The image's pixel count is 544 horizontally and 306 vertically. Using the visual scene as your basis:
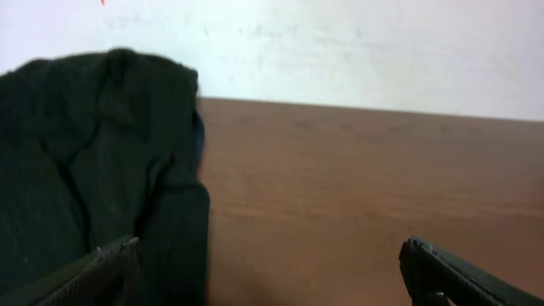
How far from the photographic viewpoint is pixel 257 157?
42.6 centimetres

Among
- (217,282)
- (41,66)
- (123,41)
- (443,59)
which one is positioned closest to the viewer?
(217,282)

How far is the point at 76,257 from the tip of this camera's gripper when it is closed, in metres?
0.205

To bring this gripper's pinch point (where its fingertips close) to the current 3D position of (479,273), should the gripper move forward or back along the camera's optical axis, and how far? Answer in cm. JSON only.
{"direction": "back", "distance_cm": 2.6}

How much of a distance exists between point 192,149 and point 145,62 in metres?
0.169

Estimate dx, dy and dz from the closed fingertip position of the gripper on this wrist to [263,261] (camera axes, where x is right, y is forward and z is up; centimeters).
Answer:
(-1.0, 17.8, -7.3)

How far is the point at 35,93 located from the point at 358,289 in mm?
418

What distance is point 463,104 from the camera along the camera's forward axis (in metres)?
0.687

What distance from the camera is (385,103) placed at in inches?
25.87

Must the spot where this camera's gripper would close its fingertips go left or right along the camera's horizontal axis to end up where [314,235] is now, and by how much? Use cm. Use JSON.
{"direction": "right", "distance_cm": 4.7}

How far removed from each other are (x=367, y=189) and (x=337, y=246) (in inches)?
4.86

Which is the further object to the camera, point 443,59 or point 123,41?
point 443,59

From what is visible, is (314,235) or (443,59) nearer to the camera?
(314,235)

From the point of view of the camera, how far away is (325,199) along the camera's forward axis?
0.364 meters

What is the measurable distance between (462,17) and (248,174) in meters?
0.561

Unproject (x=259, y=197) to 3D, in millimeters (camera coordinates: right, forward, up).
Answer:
(-18, 351, -56)

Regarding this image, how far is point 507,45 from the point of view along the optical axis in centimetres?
61.5

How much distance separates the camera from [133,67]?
1.297ft

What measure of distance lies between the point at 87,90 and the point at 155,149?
11.6cm

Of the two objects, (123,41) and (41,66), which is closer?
(41,66)

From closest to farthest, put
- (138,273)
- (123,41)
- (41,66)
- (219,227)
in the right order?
(138,273) → (219,227) → (41,66) → (123,41)

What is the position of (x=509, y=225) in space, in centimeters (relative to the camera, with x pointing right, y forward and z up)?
(31.4, 36.5, -9.6)

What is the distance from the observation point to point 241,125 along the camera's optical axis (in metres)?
0.508

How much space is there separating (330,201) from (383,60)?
39.3 cm

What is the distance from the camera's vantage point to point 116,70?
0.372 meters

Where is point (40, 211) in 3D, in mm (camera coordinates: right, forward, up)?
(-200, 234, -50)

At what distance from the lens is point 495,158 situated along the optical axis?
0.525 metres
